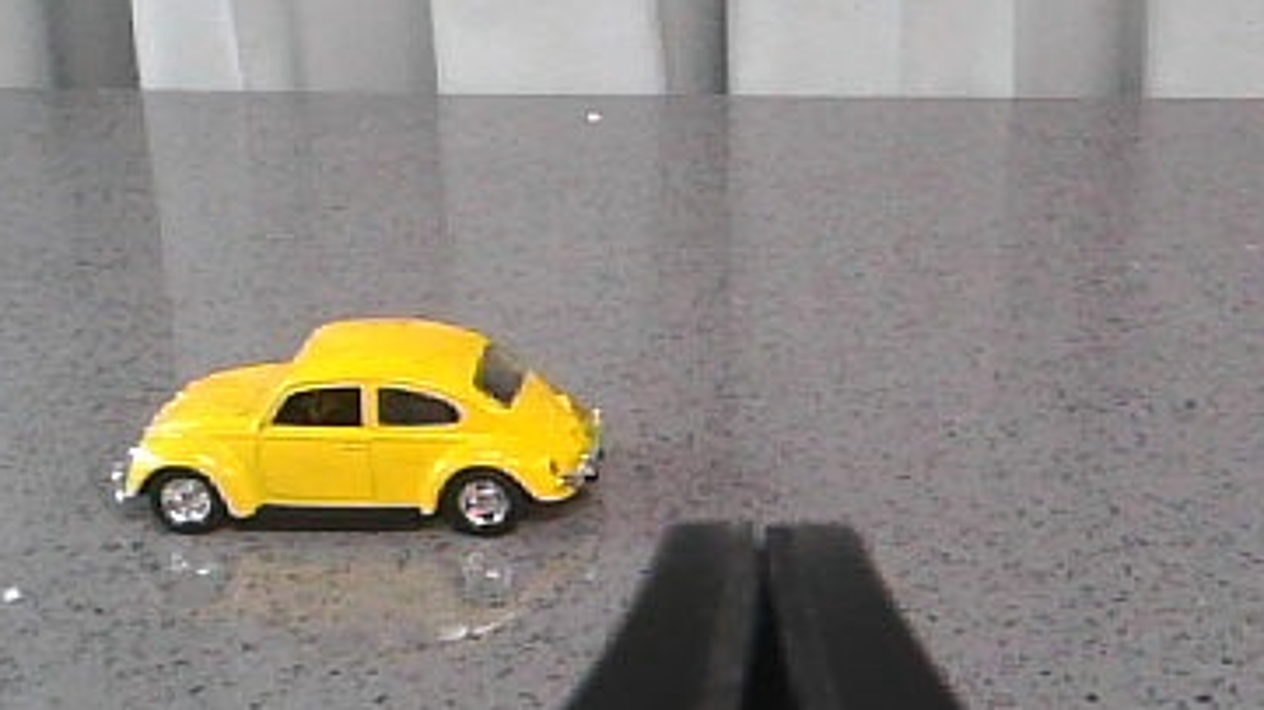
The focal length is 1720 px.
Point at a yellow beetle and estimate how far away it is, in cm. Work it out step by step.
Position in the image: (414, 414)
Endpoints: (152, 423), (601, 428)
Size in the image = √((601 - 152)² + (428 - 423)²) = 449 px
Real size ≈ 10.3 cm
Depth = focal length · real size / size in the image = 1720 · 10.3 / 449 = 39.5 cm
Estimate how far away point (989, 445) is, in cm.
43.8
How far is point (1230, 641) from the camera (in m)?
0.354
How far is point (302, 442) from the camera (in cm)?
39.3
